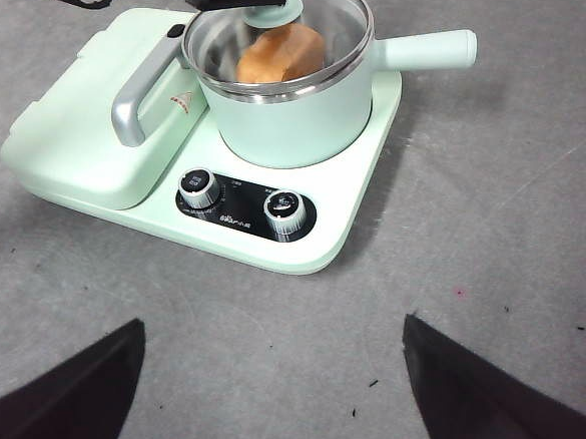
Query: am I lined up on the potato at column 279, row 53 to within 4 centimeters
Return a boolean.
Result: false
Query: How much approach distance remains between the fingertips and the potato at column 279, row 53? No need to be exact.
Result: around 29 centimeters
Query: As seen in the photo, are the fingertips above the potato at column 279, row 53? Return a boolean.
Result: false
